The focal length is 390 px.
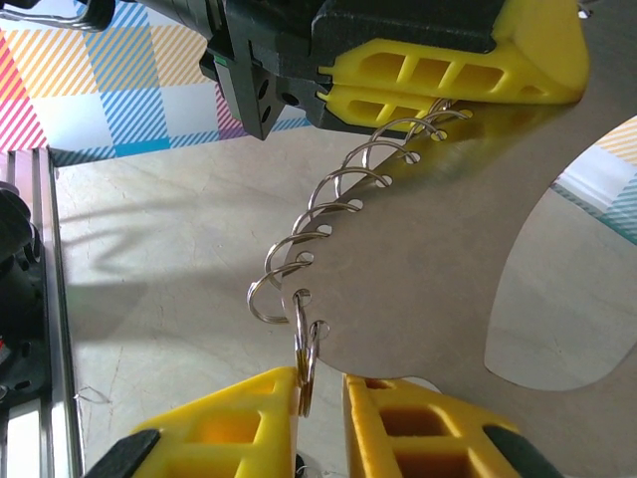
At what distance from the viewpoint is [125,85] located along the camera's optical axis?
0.580 metres

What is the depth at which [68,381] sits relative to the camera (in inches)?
13.22

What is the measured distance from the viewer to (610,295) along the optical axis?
47.6cm

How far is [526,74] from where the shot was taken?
8.5 cm

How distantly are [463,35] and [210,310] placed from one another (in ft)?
1.229

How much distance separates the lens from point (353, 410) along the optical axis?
7.0cm

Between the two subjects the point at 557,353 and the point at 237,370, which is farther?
the point at 557,353

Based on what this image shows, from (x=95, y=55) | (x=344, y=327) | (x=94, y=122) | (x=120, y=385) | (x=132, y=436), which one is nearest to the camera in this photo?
(x=132, y=436)

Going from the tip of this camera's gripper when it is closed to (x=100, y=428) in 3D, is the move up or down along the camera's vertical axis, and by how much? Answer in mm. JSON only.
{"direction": "down", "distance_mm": 116}

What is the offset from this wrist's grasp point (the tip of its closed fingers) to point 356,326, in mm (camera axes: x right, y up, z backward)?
(8, 16, 4)

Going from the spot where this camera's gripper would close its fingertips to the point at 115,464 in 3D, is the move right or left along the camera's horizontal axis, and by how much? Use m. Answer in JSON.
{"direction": "left", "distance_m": 0.030}

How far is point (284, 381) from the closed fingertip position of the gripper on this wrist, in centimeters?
1.5

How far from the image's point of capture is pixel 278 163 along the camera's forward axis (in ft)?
2.022

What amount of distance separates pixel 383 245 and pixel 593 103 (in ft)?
0.207

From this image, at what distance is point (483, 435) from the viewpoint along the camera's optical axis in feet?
0.198

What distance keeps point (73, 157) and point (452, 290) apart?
0.684 m

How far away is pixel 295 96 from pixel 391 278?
63 mm

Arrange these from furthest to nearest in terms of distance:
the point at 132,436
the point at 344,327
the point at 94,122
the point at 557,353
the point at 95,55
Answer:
the point at 94,122, the point at 95,55, the point at 557,353, the point at 344,327, the point at 132,436

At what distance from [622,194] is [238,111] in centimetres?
66.4

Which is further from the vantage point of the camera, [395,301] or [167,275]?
[167,275]

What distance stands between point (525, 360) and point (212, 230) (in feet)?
1.252

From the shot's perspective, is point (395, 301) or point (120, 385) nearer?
point (395, 301)

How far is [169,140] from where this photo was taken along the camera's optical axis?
0.672 meters

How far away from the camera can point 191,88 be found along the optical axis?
0.629 meters

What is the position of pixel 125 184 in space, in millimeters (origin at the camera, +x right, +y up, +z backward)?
(-263, 78, -544)

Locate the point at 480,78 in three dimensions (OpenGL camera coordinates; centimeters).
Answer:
(3.8, 3.7, -8.8)

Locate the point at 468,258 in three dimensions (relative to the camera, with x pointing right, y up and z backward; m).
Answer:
(0.036, -0.004, -0.091)
